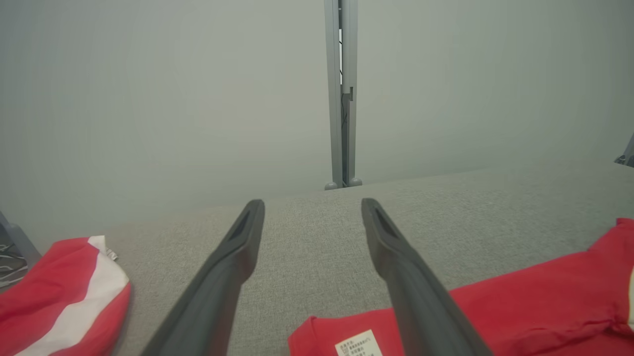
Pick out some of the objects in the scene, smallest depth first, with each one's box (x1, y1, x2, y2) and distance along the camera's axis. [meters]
1. metal pole: [341, 0, 362, 186], 0.642 m
2. metal pole: [324, 0, 343, 190], 0.685 m

